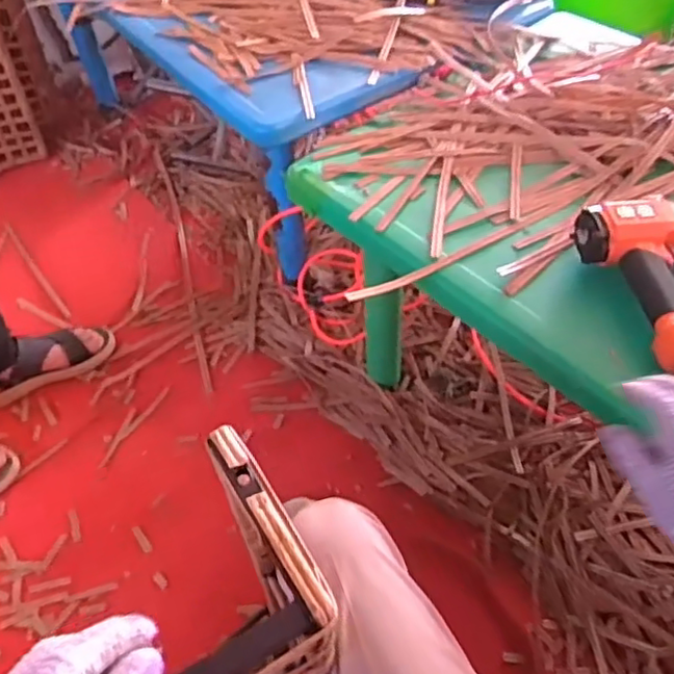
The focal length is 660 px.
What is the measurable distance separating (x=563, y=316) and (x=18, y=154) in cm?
147.2

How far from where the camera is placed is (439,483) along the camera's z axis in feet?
3.446

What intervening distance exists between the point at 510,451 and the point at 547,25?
67.9 cm

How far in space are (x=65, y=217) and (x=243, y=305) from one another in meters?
0.561

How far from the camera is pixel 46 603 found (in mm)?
978

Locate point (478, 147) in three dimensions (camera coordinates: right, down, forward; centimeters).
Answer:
(18.2, -24.4, 84.3)

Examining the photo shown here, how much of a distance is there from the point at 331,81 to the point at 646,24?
596 mm

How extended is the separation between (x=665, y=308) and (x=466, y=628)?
543mm

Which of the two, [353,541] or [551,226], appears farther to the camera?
[551,226]

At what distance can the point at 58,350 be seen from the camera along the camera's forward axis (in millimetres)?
1223

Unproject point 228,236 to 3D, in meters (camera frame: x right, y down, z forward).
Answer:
(-0.241, -0.223, 1.469)

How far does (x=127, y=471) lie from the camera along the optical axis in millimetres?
1114

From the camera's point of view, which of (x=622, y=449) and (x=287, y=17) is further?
(x=287, y=17)

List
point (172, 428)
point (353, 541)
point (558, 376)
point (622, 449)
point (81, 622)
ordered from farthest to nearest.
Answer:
point (172, 428) → point (81, 622) → point (558, 376) → point (353, 541) → point (622, 449)

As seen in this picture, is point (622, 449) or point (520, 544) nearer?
point (622, 449)

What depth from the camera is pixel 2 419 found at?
119.3 centimetres

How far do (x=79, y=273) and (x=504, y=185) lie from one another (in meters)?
0.986

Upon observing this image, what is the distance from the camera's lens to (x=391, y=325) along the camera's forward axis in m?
1.056

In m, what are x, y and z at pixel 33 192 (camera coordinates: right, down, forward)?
(-0.742, -0.353, 1.621)

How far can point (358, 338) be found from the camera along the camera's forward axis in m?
1.234

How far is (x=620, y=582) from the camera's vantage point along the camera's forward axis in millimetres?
928

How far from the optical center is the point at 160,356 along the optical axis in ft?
4.150

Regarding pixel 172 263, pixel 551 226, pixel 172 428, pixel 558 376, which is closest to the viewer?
pixel 558 376
